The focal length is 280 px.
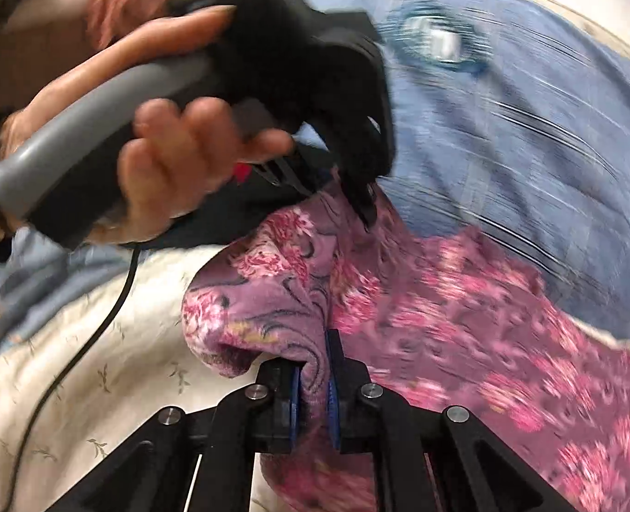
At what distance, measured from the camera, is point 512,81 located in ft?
0.75

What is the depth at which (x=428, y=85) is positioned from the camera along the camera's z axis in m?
0.28

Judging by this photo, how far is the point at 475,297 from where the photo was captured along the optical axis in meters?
0.24

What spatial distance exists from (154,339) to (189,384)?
55 mm

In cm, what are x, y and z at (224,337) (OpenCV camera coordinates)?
(-3.0, 2.7, 8.8)

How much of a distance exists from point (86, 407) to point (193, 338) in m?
0.13

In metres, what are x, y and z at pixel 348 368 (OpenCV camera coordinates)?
(0.011, 0.037, 0.089)

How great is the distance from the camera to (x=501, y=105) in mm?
245

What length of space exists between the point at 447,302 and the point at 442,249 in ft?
0.23

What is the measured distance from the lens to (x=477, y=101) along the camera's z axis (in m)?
0.26

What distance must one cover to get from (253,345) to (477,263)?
27.0 centimetres

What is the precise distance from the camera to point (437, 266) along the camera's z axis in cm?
26.6

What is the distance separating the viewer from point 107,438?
106mm

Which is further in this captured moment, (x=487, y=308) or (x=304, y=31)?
(x=487, y=308)

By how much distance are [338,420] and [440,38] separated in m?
0.41

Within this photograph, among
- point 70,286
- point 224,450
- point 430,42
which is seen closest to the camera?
point 224,450

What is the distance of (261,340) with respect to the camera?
8.9 centimetres

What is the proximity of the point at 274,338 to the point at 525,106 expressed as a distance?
361 millimetres

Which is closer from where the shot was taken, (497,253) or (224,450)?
(224,450)

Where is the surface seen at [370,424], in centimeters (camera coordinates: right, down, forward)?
(1.5, 4.5, 6.6)

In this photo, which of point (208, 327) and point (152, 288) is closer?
point (208, 327)

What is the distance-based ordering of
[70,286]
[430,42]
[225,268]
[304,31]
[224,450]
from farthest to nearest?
[430,42], [70,286], [225,268], [304,31], [224,450]

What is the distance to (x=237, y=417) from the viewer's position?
0.207 feet
